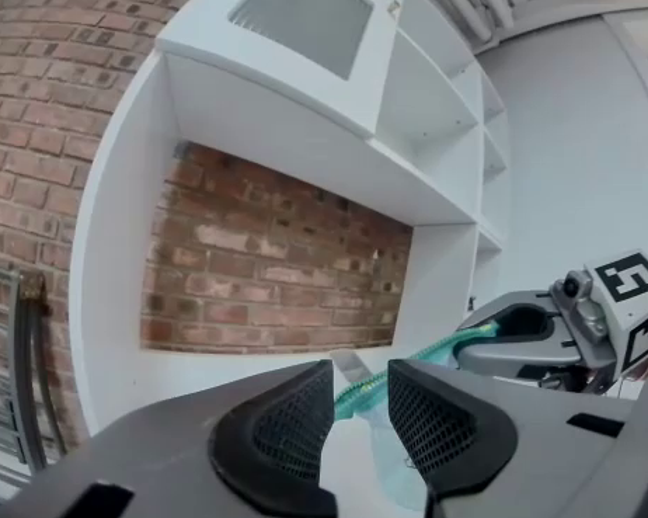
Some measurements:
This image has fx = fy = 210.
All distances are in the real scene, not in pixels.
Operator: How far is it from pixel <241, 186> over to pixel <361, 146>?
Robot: About 32.3 cm.
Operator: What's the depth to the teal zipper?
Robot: Estimated at 15.1 cm.
